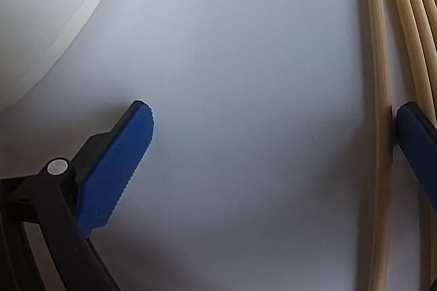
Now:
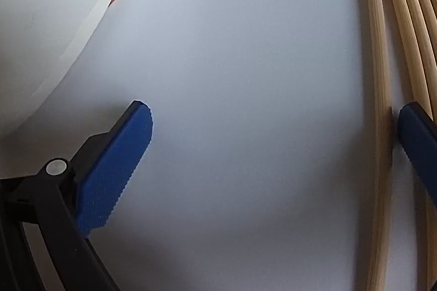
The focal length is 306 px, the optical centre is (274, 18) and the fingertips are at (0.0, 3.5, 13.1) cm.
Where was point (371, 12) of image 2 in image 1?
[370, 1]
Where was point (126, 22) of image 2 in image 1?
[123, 10]
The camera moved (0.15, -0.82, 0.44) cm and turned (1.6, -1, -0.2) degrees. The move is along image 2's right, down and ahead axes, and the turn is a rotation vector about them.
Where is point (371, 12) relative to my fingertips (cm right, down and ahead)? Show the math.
Same point in image 1: (370, 1)
Lens distortion: small
Corrected for the turn = (370, 1) rotated by (-1.6, 1, 0.2) degrees = (376, 10)
Parallax in x = 376 - 371 = 5 px, too small to triangulate
Estimated depth ≈ 13.6 cm
Right of the camera ≈ 4.5 cm
Down from the camera ≈ -0.3 cm
Offset = (right, down, depth) - fingertips = (4.5, -0.3, 13.6) - (0.0, 3.5, 13.1) = (4.5, -3.8, 0.5) cm
Between the fingers? no
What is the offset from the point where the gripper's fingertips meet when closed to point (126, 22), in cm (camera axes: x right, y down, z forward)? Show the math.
Same point in image 1: (123, 10)
Lens distortion: too large to triangulate
Estimated depth ≈ 14.0 cm
Right of the camera ≈ -7.4 cm
Down from the camera ≈ 0.2 cm
Offset = (right, down, depth) - fingertips = (-7.4, 0.2, 14.0) - (0.0, 3.5, 13.1) = (-7.4, -3.3, 0.9) cm
Between the fingers? no
